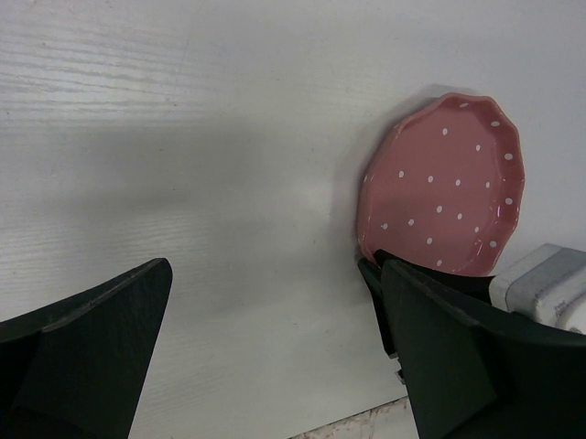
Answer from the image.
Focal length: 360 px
Input: After a 9 centimetres push forward along its pointing axis, is the end effector still shy of the pink plate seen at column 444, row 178? True or false?
Output: true
Input: State the lateral offset of the pink plate with respect to the gripper tips.
Output: 14.7 centimetres right
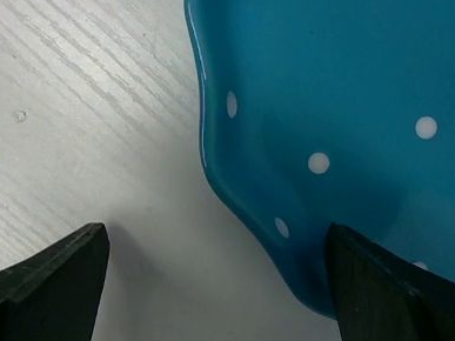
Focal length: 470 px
Input: After a 11 centimetres push forward along its pointing axis, is the end effector still shy of the racked teal plate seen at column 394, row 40? True or false?
Output: false
Input: State the lateral offset of the racked teal plate with respect to the gripper tips.
Output: 5.8 centimetres right
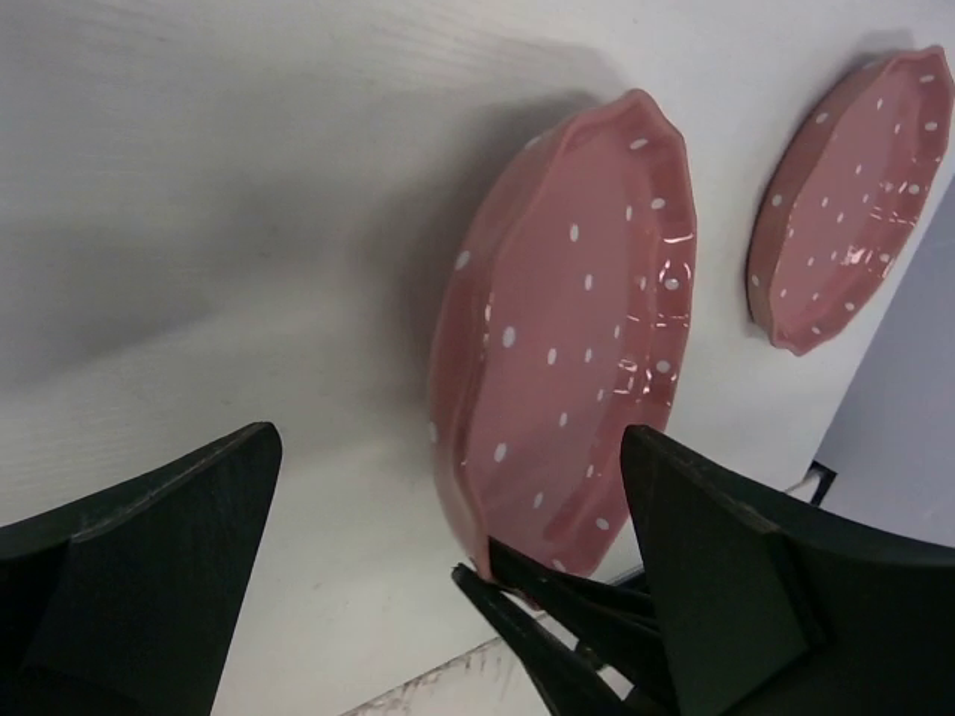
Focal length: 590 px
Input: After a 41 centimetres push forward along its pointing axis, is the end effector still shy of the pink plate seen at column 843, row 202? True or false?
Output: false
Input: State the lateral offset of the pink plate seen at column 843, row 202 with respect to the gripper tips.
Output: 24.7 centimetres right
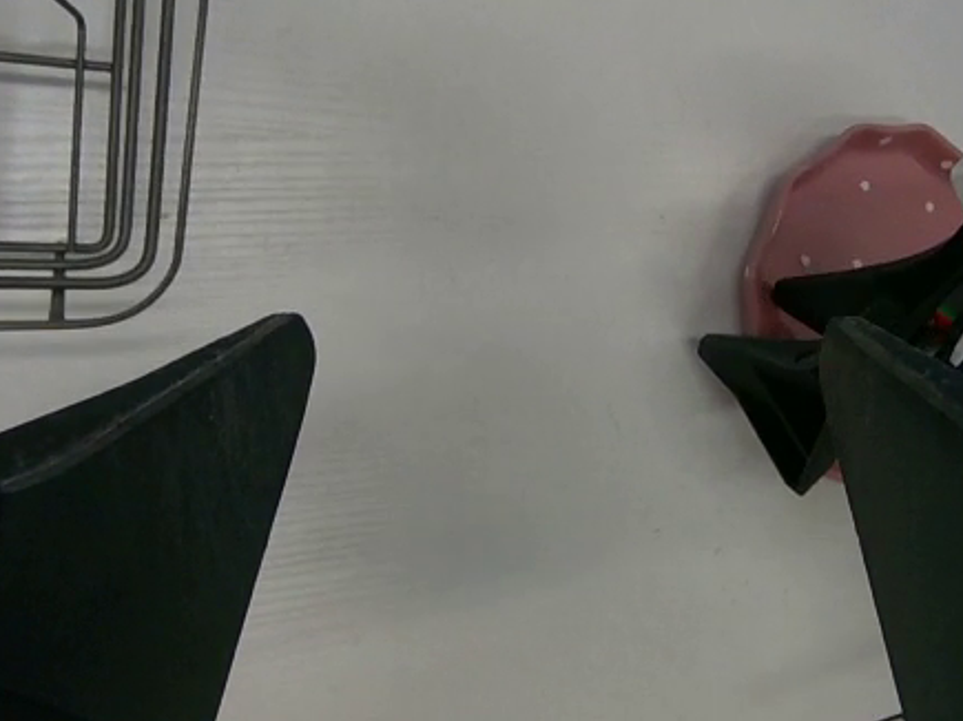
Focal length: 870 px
Input: After a 11 centimetres push forward along its pointing axis, is the end effector still shy of the dish rack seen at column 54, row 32? True or false?
Output: true
Input: State the lateral offset of the dish rack with respect to the gripper tips.
Output: 18.6 centimetres left
